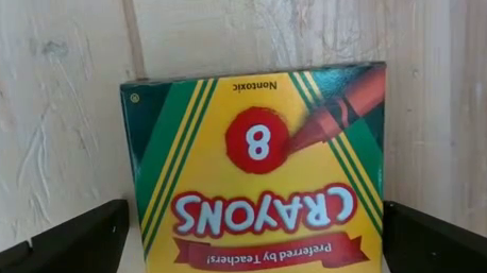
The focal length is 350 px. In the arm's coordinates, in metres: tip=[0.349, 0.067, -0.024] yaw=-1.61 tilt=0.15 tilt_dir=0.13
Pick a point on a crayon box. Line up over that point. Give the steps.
Crayon box: at (256, 146)
Spot straight below the gripper: (254, 213)
Offset right in the image: about -0.002 m
Offset up in the image: about 0.024 m
Image right, in the arm's axes = (cos(yaw), sin(yaw)) = (cos(-1.61), sin(-1.61)) = (-0.039, -0.999)
Image up, in the arm's axes = (-sin(yaw), cos(yaw)) = (0.999, -0.039)
Move = offset right * image right + offset up * image up = -0.002 * (-0.039, -0.999) + 0.024 * (0.999, -0.039) = (0.024, 0.001) m
Target = tip + move = (0.349, 0.067) + (0.024, 0.001) = (0.373, 0.068) m
Distance to move = sqrt(0.024^2 + 0.001^2) = 0.024 m
Already lined up (within 0.02 m)? 0.024 >= 0.02, so no
